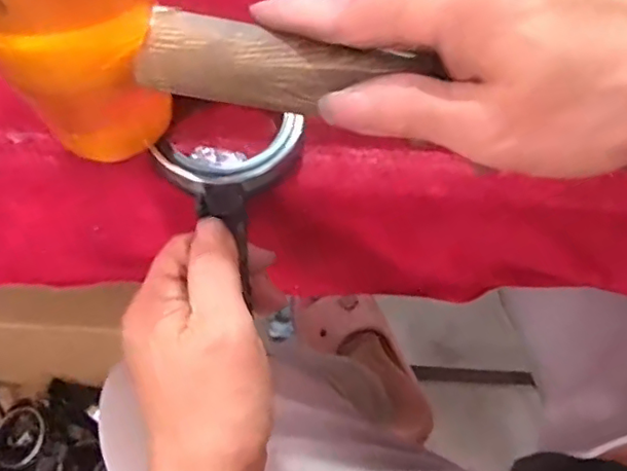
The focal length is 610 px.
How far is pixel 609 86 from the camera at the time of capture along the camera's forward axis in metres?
0.16

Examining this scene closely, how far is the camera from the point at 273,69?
7.89 inches

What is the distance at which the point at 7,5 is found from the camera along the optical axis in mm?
159

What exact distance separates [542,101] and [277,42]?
0.292 ft

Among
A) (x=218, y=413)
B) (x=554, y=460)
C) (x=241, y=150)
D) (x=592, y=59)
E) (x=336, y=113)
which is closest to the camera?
(x=592, y=59)

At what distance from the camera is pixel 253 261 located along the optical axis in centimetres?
27.0

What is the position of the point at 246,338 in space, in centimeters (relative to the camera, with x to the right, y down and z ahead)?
(-2.4, 3.7, 23.1)

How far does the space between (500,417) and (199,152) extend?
70.8 cm

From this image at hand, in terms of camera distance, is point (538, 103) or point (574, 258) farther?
point (574, 258)

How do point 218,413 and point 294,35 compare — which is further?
point 218,413

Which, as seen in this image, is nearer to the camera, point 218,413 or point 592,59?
point 592,59

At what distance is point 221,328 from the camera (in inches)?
8.90

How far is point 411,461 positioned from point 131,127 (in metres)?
0.29

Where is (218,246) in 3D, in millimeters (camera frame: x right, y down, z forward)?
(-38, 3, 250)

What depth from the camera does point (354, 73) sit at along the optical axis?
0.20 m

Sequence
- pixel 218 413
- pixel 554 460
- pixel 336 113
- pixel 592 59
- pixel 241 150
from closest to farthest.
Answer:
pixel 592 59
pixel 336 113
pixel 218 413
pixel 241 150
pixel 554 460

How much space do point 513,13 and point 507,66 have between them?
0.01 m

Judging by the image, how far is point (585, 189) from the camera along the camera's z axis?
0.29 meters

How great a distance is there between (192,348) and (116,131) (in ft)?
0.31

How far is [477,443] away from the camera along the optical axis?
0.85 m

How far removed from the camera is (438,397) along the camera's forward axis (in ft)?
2.82

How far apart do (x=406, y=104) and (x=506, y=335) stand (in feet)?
2.82

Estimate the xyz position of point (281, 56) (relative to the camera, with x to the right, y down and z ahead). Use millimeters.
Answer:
(-11, -61, 200)
